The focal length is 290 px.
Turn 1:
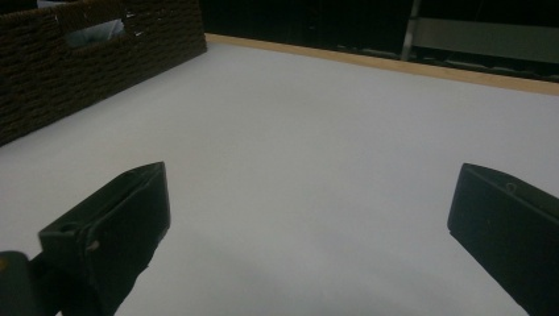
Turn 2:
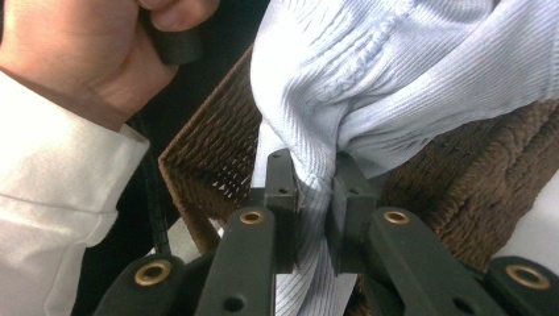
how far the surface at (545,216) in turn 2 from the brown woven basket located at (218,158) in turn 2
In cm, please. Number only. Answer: 30.0
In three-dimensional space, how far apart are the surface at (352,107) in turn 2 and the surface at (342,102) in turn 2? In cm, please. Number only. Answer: 0.4
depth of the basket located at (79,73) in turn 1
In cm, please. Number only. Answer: 36.4
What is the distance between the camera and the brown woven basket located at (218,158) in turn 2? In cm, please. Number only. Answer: 34.7
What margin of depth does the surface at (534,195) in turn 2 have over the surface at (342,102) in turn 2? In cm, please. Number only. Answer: 10.4
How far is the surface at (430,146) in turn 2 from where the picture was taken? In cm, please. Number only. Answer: 26.2
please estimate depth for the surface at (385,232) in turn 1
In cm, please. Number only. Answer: 20.7
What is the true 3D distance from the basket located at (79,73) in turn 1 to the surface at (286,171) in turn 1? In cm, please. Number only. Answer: 30.6
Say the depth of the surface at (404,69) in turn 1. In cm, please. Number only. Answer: 47.4
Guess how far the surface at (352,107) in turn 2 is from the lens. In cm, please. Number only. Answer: 9.3
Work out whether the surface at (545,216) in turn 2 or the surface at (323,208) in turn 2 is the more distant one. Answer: surface at (545,216) in turn 2
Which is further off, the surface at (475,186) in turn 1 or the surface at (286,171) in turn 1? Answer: surface at (286,171) in turn 1
